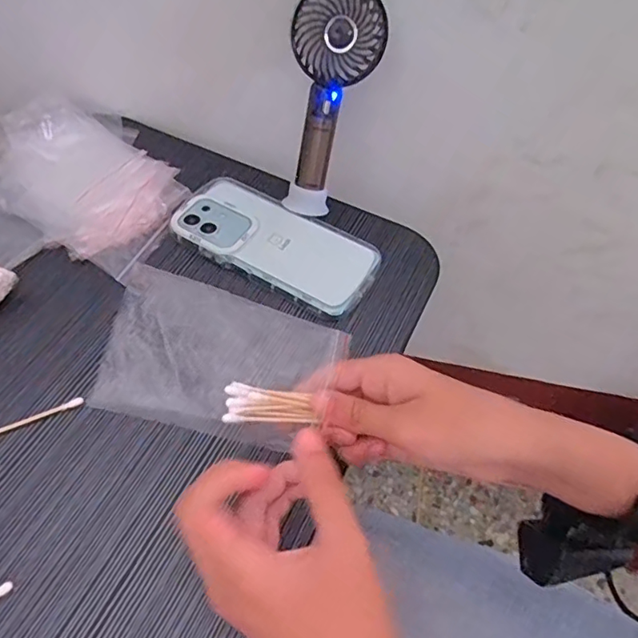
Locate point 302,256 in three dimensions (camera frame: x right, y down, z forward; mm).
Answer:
(-14, -50, 431)

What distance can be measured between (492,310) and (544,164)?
20.9 centimetres

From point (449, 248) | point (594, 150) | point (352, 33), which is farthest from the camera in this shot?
point (449, 248)

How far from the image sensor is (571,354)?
2.282 ft

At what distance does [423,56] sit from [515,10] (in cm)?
7.3

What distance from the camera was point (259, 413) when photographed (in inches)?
11.39

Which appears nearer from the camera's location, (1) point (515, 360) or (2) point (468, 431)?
(2) point (468, 431)

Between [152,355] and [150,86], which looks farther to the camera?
[150,86]

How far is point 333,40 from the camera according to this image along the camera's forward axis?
39.1 centimetres

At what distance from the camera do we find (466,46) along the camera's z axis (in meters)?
0.41

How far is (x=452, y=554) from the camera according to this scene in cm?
38.4

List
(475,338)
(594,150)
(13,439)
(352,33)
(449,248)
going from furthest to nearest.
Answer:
(475,338) > (449,248) > (594,150) > (352,33) > (13,439)

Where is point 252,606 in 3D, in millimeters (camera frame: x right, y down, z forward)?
(-28, 120, 226)

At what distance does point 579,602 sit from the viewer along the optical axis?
375 millimetres

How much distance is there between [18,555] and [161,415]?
124 mm

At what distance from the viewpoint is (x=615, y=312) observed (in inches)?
24.83

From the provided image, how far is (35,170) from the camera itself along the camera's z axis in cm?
45.0

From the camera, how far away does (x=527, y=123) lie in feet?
1.50

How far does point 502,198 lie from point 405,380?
1.041 ft

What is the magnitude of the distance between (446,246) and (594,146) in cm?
17.7

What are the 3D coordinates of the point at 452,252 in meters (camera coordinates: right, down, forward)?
(0.149, -0.074, 0.601)

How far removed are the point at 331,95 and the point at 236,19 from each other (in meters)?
0.19

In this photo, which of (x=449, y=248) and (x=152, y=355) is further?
(x=449, y=248)
